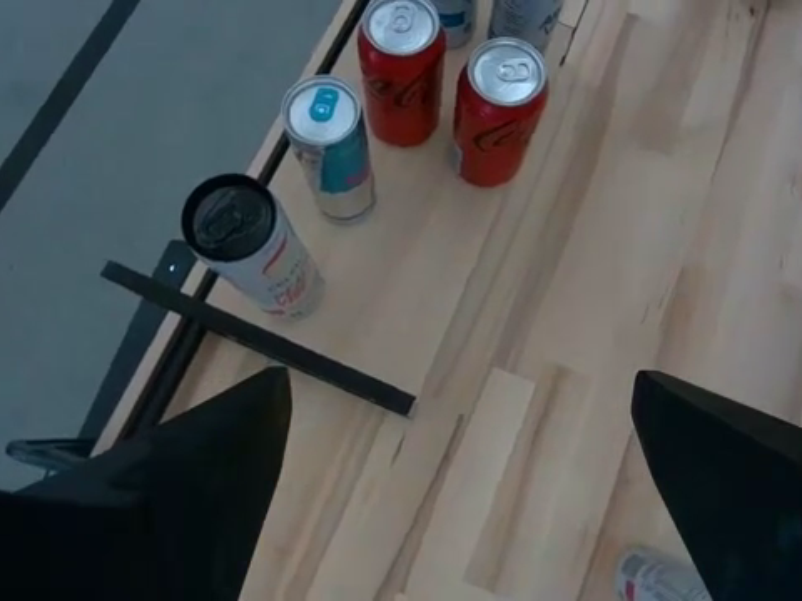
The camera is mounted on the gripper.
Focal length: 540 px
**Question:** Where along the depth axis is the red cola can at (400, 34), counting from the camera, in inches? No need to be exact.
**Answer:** Around 15 in.

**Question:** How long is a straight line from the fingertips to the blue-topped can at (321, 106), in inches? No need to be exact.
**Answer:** Around 12 in.

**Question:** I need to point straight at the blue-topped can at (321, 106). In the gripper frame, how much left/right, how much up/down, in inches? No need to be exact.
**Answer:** Left 3 in; up 2 in.

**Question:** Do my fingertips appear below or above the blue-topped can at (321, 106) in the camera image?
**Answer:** Below.

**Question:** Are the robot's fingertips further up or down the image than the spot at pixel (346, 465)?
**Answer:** Up.

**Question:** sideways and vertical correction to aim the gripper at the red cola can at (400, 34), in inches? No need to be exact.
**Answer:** Left 1 in; up 4 in.

